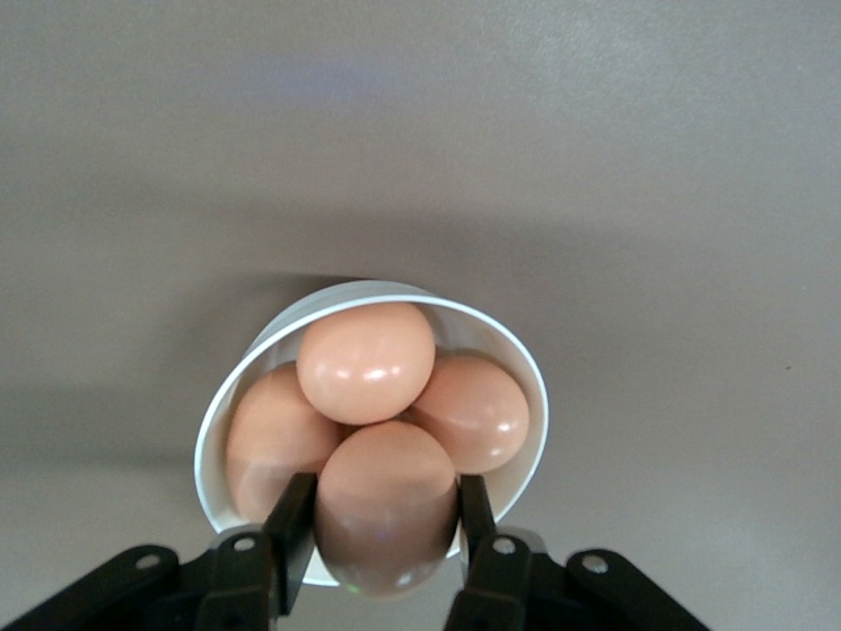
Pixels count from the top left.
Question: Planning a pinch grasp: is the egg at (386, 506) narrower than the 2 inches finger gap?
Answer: Yes

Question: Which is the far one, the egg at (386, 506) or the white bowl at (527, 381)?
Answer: The white bowl

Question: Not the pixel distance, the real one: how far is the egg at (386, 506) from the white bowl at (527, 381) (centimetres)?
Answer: 6.7 centimetres

